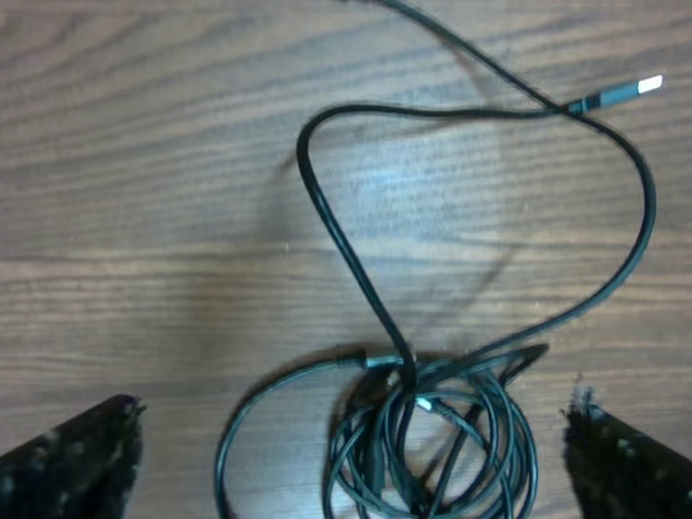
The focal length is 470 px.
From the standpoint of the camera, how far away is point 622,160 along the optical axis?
10.48 inches

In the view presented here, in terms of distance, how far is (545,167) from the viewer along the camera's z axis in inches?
10.37

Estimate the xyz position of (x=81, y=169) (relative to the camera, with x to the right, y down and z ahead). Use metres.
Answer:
(-0.137, -0.047, 0.246)

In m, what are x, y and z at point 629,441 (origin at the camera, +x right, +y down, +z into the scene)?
(0.046, 0.030, 0.075)

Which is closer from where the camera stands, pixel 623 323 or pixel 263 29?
pixel 263 29

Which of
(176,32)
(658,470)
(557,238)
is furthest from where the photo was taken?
(557,238)

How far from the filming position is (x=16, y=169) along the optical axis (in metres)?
0.244

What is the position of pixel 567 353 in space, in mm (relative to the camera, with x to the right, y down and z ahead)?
(131, 56, 271)

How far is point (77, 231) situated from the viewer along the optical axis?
24.8 cm

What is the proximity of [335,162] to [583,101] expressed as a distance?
0.479ft

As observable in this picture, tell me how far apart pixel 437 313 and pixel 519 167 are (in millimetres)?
95

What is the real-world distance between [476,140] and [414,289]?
0.295 ft

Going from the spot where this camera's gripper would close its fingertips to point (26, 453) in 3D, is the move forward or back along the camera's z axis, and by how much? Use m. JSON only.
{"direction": "back", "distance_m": 0.026}

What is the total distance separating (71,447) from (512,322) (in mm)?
239

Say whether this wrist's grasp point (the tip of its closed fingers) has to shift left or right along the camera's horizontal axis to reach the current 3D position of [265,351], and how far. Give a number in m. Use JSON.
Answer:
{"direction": "left", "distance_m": 0.046}

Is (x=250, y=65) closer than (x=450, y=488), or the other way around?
(x=250, y=65)

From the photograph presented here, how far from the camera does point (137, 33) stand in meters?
0.244

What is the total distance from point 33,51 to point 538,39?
26.8 cm

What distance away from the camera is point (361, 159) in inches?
10.08

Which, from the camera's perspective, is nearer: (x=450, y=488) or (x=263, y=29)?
(x=263, y=29)

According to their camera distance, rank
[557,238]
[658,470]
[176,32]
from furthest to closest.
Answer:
[557,238] → [176,32] → [658,470]

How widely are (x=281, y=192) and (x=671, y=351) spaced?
25.0 cm

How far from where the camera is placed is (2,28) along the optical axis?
24.0cm

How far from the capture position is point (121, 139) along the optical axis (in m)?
0.247

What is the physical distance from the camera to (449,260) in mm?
263

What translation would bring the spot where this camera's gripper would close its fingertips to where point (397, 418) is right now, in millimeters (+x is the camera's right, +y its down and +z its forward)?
(26, 53, 160)

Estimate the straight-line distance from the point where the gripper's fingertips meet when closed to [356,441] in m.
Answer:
0.174
